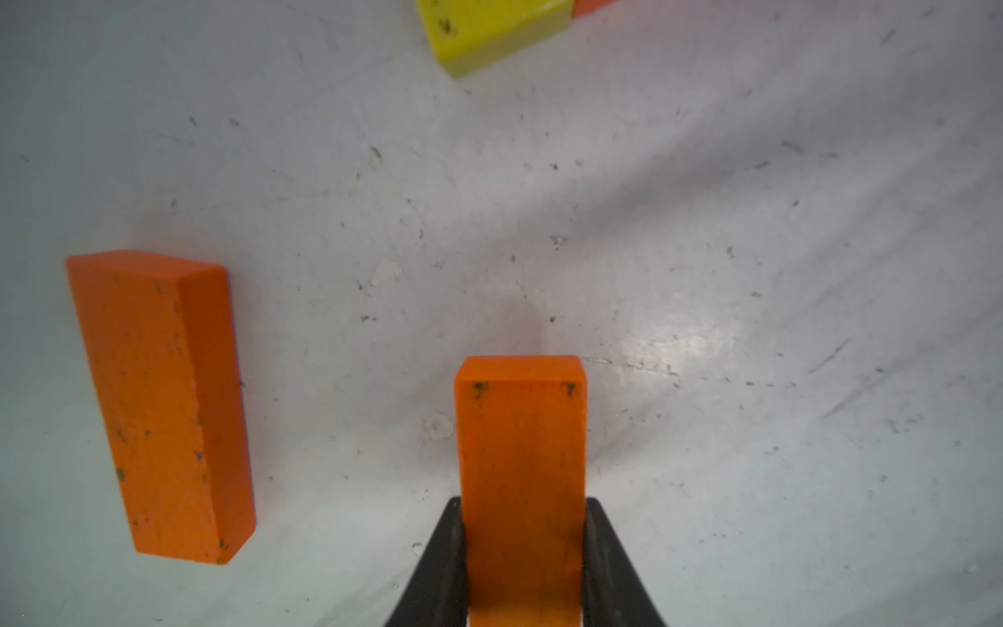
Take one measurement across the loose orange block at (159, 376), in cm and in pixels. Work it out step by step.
Actual size ≈ 8.8 cm
Edge pixels: (144, 252), (183, 559)
Apparent size = √((183 - 144)² + (559 - 252)²) = 309 px
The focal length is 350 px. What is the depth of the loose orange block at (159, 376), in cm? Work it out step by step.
Distance from the camera = focal length · actual size / apparent size = 350 · 8.8 / 309 = 10.0 cm
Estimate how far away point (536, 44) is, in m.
0.077
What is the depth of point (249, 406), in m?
0.108
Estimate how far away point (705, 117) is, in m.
0.081
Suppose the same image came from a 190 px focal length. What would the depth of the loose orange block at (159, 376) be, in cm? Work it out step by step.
Distance from the camera = focal length · actual size / apparent size = 190 · 8.8 / 309 = 5.4 cm
